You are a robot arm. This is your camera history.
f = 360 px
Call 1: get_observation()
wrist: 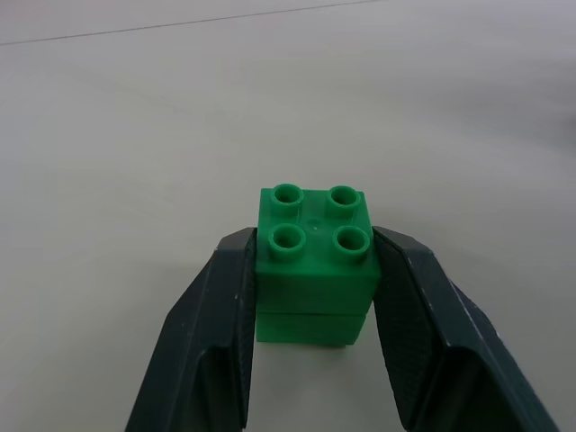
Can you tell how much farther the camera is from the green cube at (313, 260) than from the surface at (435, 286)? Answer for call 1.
2.1 cm.

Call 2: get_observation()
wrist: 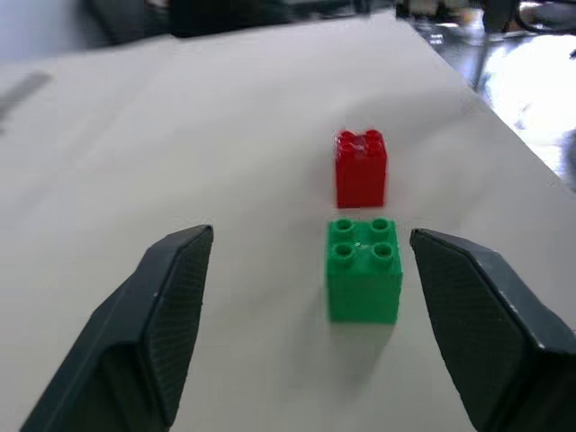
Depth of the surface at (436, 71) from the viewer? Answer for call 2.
41.1 cm.

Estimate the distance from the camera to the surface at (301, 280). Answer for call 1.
8.7 cm.

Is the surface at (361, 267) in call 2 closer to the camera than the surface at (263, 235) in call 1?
No.

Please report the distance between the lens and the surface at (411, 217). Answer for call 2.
22.9 cm.

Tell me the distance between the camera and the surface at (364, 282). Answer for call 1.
8.6 cm.

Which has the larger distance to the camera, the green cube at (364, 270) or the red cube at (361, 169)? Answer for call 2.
The red cube.

